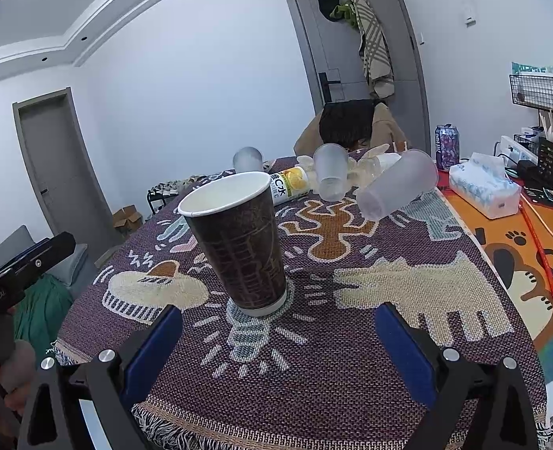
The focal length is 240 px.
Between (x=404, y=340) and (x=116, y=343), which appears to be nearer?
(x=404, y=340)

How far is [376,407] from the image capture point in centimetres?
13.3

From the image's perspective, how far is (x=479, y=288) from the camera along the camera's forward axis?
18.6 centimetres

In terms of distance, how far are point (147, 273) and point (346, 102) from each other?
1099 millimetres

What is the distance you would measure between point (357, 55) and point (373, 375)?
75.99 inches

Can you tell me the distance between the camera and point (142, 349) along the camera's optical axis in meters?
0.069

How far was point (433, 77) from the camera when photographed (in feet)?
3.926

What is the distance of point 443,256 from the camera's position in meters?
0.250

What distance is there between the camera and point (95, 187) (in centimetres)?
225.7

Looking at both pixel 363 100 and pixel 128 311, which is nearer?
pixel 128 311

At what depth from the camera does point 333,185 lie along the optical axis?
0.441 meters

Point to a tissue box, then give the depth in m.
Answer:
(484, 188), 0.289 m

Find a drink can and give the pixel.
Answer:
[447,147]

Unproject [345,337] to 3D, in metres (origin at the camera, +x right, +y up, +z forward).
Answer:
(0.063, -0.103, 0.201)

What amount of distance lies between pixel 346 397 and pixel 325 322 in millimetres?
84

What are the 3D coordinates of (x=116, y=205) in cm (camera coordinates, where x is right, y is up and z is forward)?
(-197.0, 26.0, 253.0)

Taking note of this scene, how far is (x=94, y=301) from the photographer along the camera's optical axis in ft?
1.064

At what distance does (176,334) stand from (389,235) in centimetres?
30.9

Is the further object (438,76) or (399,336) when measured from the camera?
(438,76)

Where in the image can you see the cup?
(240, 240)
